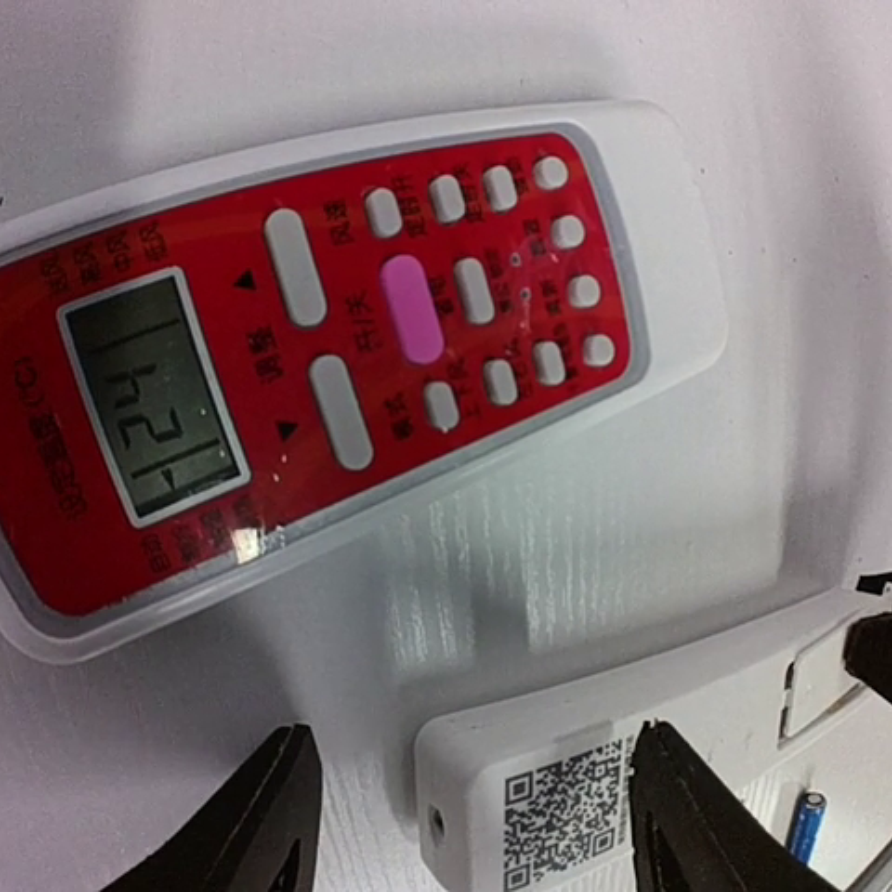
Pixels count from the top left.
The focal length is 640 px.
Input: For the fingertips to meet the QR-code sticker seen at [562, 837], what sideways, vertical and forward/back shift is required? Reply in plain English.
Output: Should be 1.6 cm right, 1.7 cm down and 0.5 cm back.
